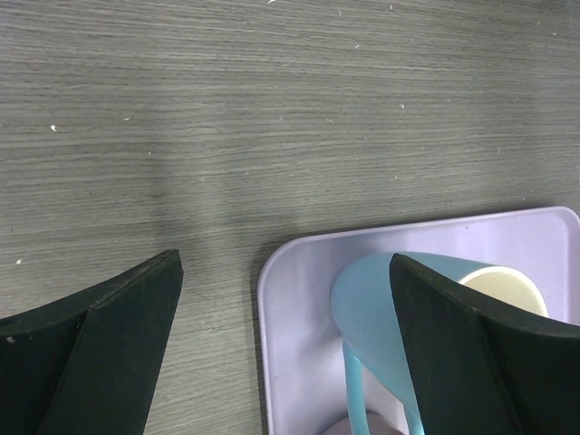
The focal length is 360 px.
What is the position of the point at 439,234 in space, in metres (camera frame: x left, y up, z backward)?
(-0.117, -0.012, -0.275)

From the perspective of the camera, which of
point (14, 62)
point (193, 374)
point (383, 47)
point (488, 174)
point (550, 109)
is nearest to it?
point (14, 62)

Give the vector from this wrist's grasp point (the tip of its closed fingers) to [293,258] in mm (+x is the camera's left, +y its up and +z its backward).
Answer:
(-4, -9, -84)

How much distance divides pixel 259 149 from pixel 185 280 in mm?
93

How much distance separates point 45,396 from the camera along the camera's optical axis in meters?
0.067

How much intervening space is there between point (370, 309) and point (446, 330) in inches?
3.77

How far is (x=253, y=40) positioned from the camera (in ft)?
0.723

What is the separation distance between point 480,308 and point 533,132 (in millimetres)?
295

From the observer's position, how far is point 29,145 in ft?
0.601

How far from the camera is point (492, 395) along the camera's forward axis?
0.243 feet

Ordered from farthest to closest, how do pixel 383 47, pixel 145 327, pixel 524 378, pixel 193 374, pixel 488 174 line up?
pixel 488 174 > pixel 383 47 > pixel 193 374 > pixel 145 327 > pixel 524 378

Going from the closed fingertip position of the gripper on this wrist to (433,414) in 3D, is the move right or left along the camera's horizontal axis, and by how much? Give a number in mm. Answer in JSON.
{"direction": "right", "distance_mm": 45}

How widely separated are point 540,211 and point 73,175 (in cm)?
35.6

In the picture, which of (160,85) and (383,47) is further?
(383,47)

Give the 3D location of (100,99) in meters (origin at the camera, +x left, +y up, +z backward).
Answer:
(0.104, 0.066, -0.193)

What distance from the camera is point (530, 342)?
6.3 centimetres

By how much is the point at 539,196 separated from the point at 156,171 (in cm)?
32.2

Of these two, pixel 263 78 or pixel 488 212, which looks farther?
pixel 488 212

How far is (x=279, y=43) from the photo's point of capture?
0.226 m

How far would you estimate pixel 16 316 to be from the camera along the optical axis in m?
0.076

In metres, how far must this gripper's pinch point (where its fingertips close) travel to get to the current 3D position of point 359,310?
0.074

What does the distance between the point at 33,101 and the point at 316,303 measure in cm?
20.2

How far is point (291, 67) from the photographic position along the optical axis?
230 millimetres

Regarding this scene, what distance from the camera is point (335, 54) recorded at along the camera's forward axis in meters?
0.240

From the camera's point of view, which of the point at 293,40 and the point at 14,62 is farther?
the point at 293,40

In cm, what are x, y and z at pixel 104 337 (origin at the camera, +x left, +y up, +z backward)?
(4.6, -2.9, -8.7)

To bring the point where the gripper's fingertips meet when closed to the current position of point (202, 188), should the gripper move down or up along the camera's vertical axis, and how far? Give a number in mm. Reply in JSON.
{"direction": "up", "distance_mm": 36}
